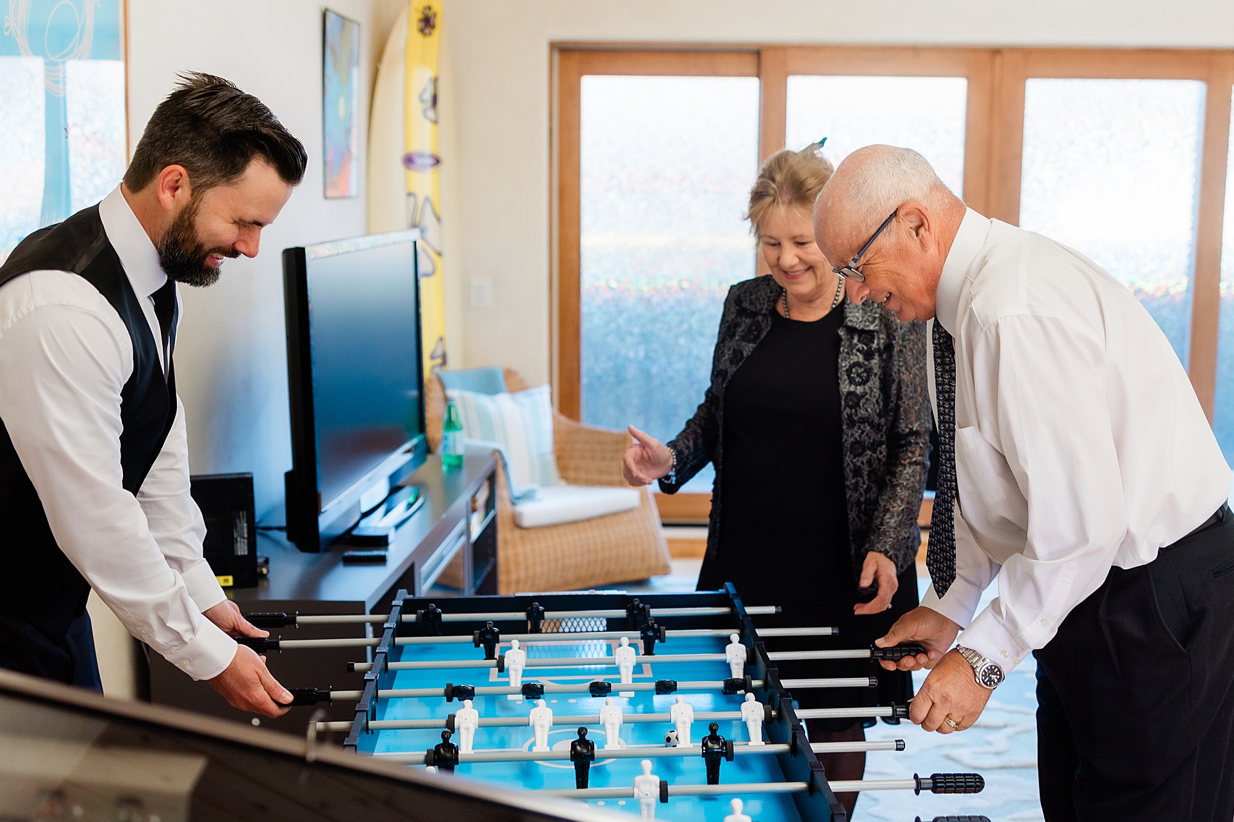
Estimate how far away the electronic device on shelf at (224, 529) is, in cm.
242.4
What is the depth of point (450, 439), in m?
4.336
